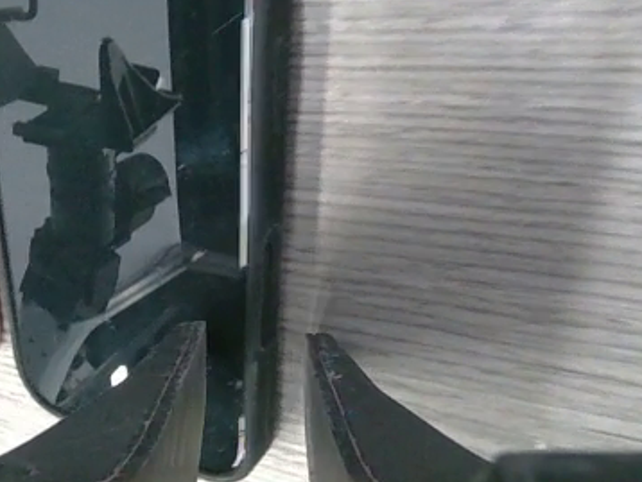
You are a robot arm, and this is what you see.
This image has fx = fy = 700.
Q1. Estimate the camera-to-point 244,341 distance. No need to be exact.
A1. 15 centimeters

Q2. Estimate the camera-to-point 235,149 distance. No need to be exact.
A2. 13 centimeters

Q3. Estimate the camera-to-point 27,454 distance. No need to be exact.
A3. 8 centimeters

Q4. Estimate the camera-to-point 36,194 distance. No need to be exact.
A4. 16 centimeters

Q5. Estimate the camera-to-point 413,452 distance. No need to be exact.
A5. 8 centimeters

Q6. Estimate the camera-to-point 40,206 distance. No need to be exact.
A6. 16 centimeters

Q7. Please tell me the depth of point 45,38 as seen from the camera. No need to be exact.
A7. 14 centimeters

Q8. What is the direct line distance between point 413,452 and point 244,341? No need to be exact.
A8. 7 centimeters

